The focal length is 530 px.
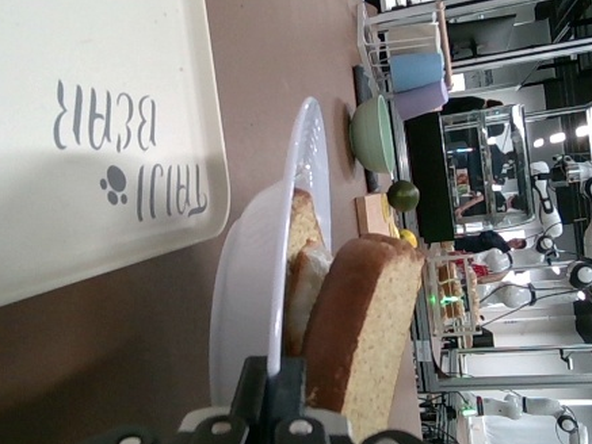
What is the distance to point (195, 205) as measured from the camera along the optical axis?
1.070ft

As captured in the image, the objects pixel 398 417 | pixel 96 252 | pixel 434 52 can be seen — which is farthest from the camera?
pixel 434 52

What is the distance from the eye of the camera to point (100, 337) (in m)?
0.23

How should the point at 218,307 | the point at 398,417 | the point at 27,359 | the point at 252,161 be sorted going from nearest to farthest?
the point at 218,307 → the point at 27,359 → the point at 252,161 → the point at 398,417

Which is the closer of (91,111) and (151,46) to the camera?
(91,111)

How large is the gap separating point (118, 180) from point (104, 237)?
0.03 meters

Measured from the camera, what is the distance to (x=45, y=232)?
0.21 m

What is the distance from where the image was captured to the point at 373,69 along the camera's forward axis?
1.09 metres

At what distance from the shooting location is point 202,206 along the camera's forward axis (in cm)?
33.6

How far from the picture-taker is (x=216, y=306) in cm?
17.3

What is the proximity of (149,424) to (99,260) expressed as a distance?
8.5 centimetres

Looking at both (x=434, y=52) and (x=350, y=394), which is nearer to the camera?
(x=350, y=394)

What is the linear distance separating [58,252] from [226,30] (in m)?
0.26

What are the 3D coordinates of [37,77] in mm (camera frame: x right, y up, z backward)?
(-105, 59, -212)

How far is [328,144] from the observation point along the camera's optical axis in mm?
713

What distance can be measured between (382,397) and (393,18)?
1.03 m

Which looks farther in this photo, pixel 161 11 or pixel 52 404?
pixel 161 11

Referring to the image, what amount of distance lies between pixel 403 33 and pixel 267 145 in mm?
740

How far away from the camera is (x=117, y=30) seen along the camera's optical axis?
268mm

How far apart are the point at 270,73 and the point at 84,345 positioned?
351 millimetres

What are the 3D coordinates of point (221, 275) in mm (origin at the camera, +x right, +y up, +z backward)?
(-25, -18, -176)

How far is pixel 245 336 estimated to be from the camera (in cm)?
16.3

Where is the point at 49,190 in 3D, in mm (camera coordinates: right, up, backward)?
(-100, 13, -213)
